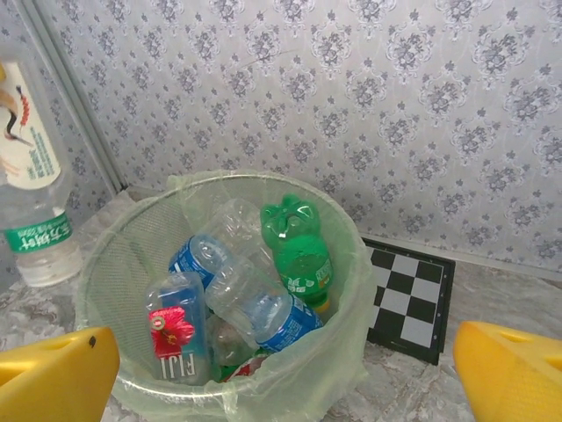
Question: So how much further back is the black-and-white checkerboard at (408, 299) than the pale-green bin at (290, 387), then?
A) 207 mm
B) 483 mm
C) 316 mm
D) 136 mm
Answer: C) 316 mm

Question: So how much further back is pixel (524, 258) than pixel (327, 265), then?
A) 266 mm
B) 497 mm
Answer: A) 266 mm

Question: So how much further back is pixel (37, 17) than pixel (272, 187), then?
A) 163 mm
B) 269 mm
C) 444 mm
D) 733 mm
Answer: B) 269 mm

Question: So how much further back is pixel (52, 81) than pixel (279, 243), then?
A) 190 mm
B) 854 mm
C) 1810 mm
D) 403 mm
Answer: D) 403 mm

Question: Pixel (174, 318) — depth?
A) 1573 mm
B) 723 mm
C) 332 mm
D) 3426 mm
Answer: C) 332 mm

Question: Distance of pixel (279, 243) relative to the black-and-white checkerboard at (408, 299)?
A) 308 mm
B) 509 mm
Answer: A) 308 mm

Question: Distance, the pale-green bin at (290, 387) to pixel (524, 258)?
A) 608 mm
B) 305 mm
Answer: A) 608 mm

